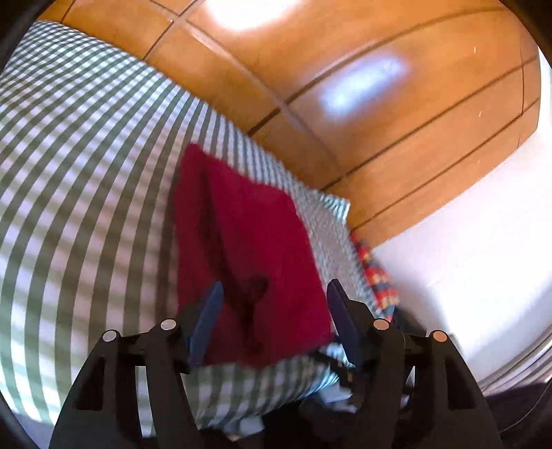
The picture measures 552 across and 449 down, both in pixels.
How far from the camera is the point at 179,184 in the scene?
9.83 inches

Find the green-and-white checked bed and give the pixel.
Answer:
(86, 193)

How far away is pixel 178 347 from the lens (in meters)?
0.06

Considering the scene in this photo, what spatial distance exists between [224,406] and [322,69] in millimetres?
730

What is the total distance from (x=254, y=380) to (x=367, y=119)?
77.7 cm

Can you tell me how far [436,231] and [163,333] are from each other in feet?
5.02

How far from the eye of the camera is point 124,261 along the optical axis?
0.15 m

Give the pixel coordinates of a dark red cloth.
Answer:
[242,249]

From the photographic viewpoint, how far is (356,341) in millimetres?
71

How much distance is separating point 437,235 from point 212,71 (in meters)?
1.49

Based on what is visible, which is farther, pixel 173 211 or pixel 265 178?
pixel 265 178

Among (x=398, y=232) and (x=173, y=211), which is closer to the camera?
(x=173, y=211)

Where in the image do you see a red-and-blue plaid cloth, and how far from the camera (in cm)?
[376,273], 80.4 cm

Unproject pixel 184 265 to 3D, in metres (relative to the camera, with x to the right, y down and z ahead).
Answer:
(-0.092, 0.035, 0.198)

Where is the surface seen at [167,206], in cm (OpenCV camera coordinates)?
(-12.6, -2.9, 22.3)

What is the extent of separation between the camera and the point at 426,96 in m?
0.53

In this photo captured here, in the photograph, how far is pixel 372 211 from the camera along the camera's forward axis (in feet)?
3.39

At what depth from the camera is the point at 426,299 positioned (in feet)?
3.51

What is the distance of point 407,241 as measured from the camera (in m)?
1.22

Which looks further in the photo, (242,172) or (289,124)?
(289,124)

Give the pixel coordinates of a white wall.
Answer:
(466, 242)
